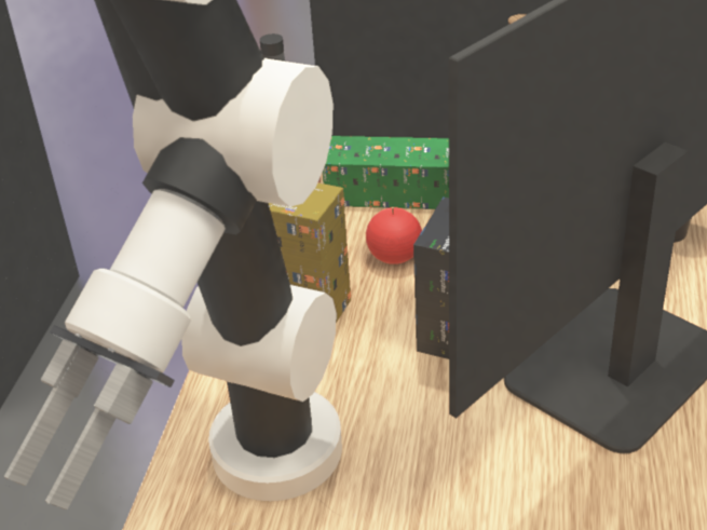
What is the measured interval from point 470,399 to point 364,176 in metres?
0.538

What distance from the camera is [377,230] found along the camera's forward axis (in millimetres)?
1301

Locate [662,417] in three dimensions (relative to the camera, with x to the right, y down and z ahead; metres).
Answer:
(0.319, 0.157, 1.093)

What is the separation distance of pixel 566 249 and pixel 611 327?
0.944ft

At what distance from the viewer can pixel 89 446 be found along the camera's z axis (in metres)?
0.704

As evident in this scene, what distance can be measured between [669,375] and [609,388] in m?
0.070

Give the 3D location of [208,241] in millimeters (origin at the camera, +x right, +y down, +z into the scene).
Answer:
(-101, -17, 740)

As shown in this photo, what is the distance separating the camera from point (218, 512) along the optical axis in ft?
3.417

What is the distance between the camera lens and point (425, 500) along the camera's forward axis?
1.038m

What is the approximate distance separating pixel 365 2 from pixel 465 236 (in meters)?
1.002

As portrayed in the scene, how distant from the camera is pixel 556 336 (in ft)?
3.934

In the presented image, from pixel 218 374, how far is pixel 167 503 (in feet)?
0.540

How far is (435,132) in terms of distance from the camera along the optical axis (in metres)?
1.856

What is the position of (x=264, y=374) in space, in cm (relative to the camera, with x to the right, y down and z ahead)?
(-7.9, 9.8, 95.0)

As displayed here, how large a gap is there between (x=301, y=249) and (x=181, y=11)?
1.699 ft

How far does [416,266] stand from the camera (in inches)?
44.43

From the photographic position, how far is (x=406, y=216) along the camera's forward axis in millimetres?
1307

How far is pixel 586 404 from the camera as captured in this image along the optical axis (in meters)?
1.113
